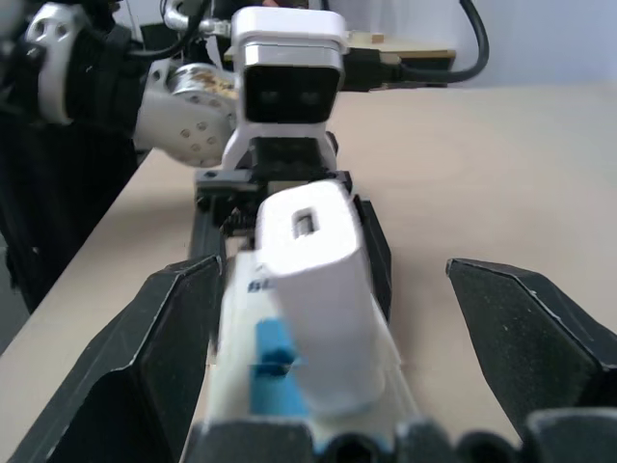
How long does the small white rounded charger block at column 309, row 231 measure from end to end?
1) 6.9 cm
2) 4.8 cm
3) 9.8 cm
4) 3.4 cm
1) 6.9 cm
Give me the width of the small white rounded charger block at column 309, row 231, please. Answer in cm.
2.4 cm
